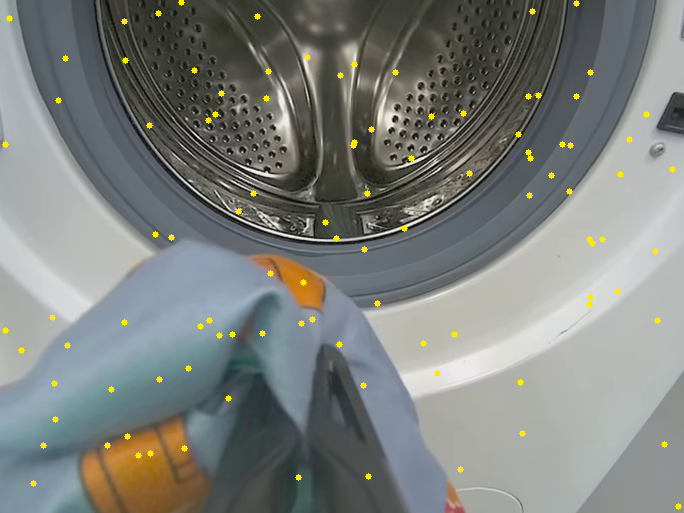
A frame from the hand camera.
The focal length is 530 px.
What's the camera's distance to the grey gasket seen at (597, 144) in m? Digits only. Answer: 0.310
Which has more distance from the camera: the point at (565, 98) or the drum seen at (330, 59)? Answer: drum seen at (330, 59)
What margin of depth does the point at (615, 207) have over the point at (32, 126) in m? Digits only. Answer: 0.049
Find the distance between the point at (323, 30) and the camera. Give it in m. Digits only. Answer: 0.566
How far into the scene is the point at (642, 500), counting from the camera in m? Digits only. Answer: 0.634
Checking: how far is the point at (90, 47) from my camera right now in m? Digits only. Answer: 0.273
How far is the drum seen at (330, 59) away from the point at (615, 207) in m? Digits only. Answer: 0.358
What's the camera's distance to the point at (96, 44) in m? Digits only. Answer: 0.276
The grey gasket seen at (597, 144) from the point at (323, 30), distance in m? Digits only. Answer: 0.352
